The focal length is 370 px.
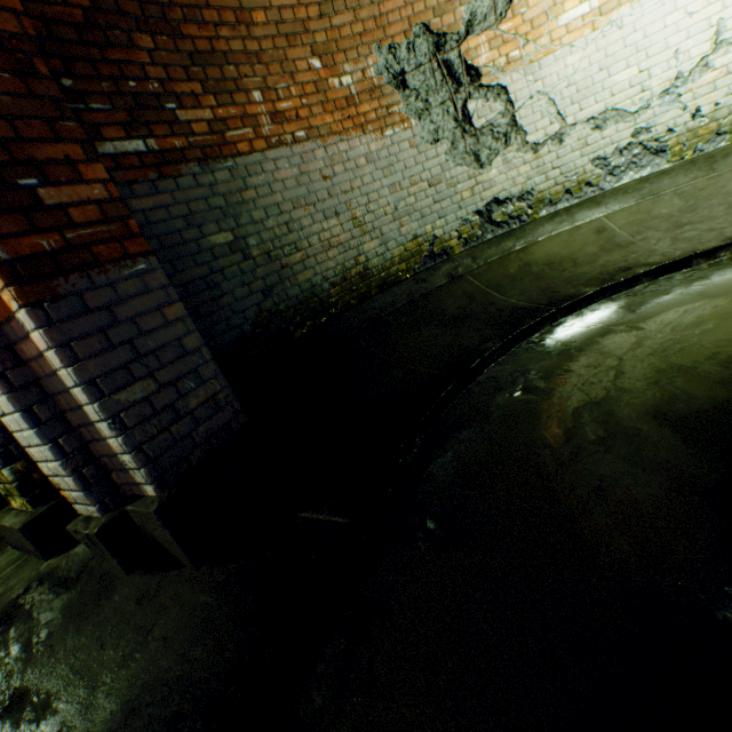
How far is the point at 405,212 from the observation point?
4.23 m

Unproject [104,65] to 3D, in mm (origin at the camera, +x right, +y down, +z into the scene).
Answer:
(-1761, -2024, 2467)

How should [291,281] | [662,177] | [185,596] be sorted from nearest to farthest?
[185,596], [291,281], [662,177]

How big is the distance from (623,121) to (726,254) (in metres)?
2.00

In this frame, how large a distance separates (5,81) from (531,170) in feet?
15.1

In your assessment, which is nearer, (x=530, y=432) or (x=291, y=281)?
(x=530, y=432)

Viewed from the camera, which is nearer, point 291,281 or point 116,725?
point 116,725

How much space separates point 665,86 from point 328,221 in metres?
3.80

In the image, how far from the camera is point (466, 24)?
3.84 metres

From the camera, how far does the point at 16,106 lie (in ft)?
5.23

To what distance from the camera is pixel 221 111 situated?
10.1ft

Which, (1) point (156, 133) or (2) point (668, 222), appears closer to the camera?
(1) point (156, 133)

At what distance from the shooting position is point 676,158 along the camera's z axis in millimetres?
4059

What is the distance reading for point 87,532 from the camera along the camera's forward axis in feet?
5.80

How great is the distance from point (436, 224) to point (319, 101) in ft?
5.82

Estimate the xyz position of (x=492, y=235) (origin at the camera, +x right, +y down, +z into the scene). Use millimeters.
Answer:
(1577, -1634, 4566)

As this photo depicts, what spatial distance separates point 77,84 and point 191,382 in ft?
6.97

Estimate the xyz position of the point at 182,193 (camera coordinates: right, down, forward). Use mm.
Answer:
(-1425, -1337, 2842)

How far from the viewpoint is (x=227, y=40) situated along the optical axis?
3045mm

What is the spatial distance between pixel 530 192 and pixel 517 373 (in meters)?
2.87

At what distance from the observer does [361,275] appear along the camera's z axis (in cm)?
406

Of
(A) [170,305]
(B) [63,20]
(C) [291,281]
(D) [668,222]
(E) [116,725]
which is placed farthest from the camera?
(D) [668,222]

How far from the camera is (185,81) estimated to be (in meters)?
2.88
